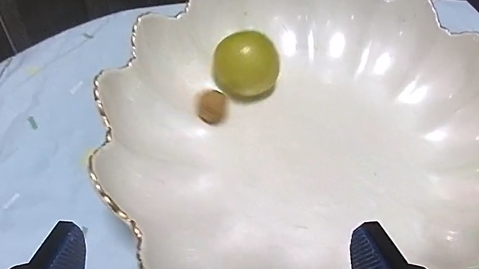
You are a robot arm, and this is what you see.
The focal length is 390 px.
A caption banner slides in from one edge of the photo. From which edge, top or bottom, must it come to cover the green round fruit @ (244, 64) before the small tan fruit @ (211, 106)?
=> top
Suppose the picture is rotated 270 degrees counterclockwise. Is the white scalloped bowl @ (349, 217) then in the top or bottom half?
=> bottom
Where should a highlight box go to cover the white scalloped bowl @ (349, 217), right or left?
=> right
